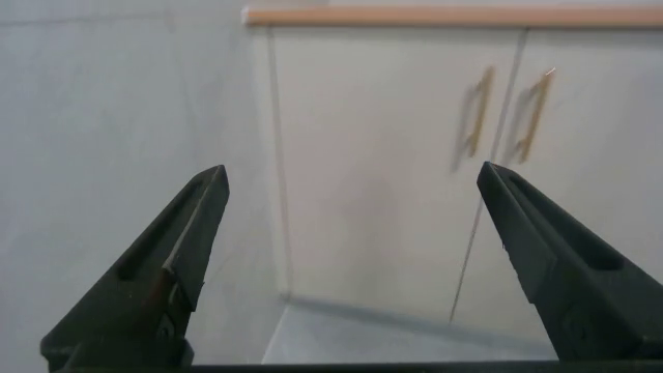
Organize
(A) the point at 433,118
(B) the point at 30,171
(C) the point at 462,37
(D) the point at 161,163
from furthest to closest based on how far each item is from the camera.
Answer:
(A) the point at 433,118 > (C) the point at 462,37 > (D) the point at 161,163 > (B) the point at 30,171

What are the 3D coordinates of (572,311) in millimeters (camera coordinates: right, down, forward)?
(56, 29, 79)

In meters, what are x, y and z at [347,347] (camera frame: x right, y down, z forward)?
(0.033, 0.410, 0.875)

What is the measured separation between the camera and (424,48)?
0.533m

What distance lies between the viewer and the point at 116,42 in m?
0.349

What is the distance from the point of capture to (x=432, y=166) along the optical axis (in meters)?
0.630

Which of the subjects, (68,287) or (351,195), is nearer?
(68,287)

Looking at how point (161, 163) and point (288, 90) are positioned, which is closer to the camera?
point (161, 163)

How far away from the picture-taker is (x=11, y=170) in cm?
27.2

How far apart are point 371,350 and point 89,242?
0.722 metres

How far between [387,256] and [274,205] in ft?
0.909

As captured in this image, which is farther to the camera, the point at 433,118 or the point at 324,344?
the point at 324,344

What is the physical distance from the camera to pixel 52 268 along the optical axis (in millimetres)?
314

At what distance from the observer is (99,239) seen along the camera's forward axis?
359 millimetres

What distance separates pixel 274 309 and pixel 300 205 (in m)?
0.313

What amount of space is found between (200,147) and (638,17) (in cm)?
63.5

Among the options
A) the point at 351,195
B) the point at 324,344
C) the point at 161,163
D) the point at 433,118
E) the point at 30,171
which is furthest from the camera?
the point at 324,344

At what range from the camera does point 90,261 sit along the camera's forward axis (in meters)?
0.351

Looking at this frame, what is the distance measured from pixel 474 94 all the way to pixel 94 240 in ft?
1.852

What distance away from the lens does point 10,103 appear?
10.44 inches

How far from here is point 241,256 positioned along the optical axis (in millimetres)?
671

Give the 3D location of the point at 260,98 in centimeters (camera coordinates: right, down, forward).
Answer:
(-13.9, -17.1, 63.5)

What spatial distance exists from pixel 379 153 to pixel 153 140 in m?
0.381
